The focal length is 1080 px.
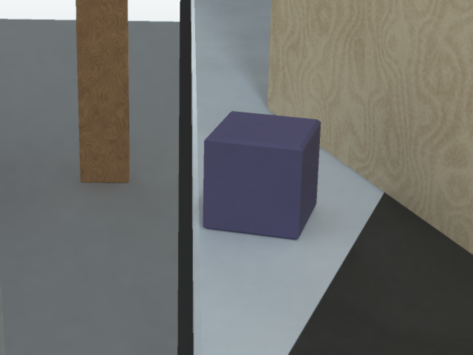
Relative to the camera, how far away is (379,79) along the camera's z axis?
430 millimetres

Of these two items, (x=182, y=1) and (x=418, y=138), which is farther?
(x=182, y=1)

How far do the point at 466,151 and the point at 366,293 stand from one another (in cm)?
6.6

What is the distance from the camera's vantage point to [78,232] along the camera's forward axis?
2.626 meters

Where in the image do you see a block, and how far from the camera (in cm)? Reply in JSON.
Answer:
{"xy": [261, 174], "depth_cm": 38.3}

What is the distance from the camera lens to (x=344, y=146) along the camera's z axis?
466mm

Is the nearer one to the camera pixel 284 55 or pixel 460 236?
pixel 460 236

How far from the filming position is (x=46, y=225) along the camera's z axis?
104.90 inches

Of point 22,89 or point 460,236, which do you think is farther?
point 22,89

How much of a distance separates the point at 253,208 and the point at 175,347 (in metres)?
1.756

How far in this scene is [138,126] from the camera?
3.435 metres

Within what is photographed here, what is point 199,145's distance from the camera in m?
0.488

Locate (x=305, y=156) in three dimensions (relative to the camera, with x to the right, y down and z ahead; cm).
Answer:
(2.5, -0.7, 38.3)

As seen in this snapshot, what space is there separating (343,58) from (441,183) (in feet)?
0.286

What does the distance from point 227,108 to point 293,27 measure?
2.46 inches

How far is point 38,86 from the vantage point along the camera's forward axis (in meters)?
3.844

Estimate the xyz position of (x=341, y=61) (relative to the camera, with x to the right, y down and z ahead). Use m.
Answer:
(0.045, -0.049, 0.459)

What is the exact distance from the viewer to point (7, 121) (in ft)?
11.303
